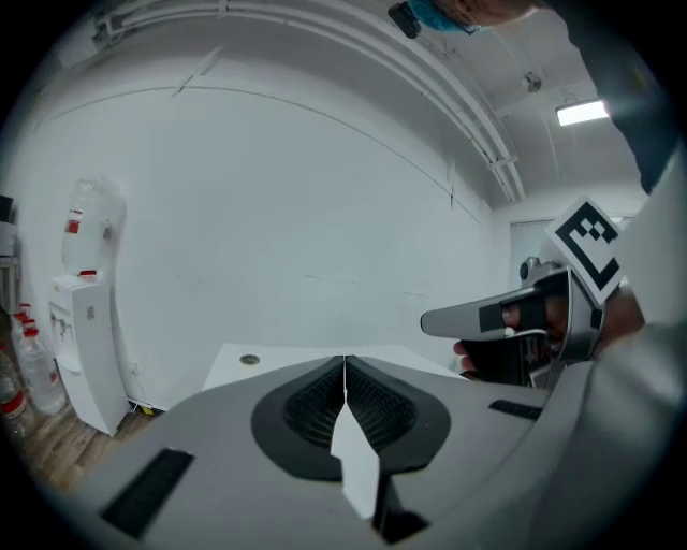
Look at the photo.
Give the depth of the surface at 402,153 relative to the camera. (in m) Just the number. 1.102
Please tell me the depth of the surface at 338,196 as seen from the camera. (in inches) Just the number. 35.5
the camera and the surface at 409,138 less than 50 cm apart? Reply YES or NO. NO.
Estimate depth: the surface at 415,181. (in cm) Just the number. 117.1
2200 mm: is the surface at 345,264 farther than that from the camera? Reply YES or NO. NO.
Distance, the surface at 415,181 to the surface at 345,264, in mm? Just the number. 966
